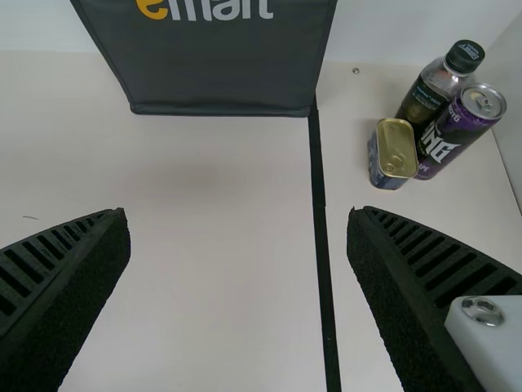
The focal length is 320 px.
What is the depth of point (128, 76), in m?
0.452
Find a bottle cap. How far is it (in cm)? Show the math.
Pixel: (466, 55)
Endpoints: (455, 70), (475, 43)
Size in pixels = sqrt((475 - 455)^2 + (70 - 43)^2) = 34 px
Real size: about 4.1 cm
Distance = focal length * real size / size in pixels = 320 * 4.1 / 34 = 38.6 cm
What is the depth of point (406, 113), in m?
0.477
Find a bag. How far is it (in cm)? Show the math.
Pixel: (198, 57)
Endpoints: (104, 58), (322, 58)
Size in pixels = 322 - 104 = 218 px
Real size: about 29.0 cm
Distance = focal length * real size / size in pixels = 320 * 29.0 / 218 = 42.6 cm
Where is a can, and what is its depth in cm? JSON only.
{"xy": [475, 109], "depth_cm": 36.7}
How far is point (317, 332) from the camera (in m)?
0.398
